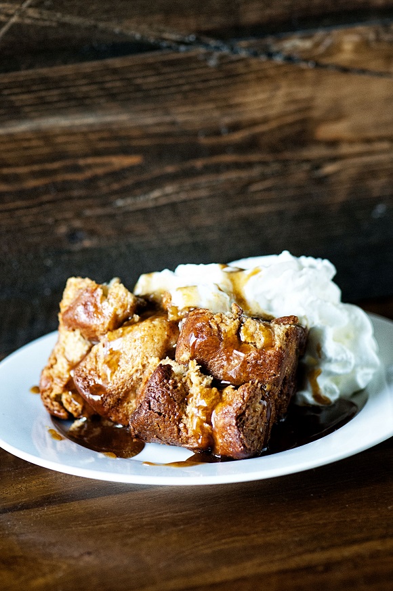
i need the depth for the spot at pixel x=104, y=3 I'd estimate 63 cm.
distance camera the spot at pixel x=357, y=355 Roughly 51 cm from the viewpoint.
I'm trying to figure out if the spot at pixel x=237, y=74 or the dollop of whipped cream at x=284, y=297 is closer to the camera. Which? The nearer one is the dollop of whipped cream at x=284, y=297.
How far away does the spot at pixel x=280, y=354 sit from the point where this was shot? 46 cm.
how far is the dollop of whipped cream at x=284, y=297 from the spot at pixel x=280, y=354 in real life 5 cm
